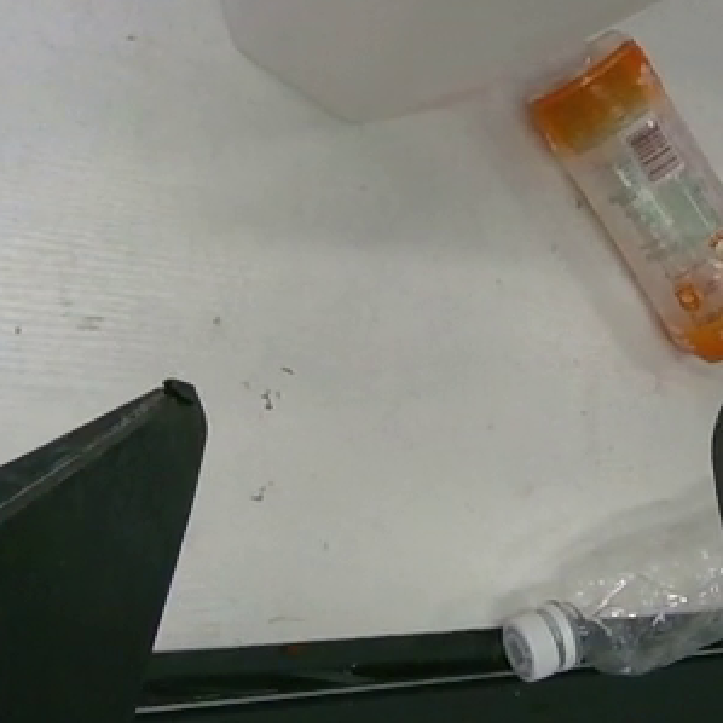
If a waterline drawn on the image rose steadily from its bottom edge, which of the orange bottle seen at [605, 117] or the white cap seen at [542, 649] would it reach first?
The white cap
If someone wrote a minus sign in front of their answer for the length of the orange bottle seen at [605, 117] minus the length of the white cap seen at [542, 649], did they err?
Yes
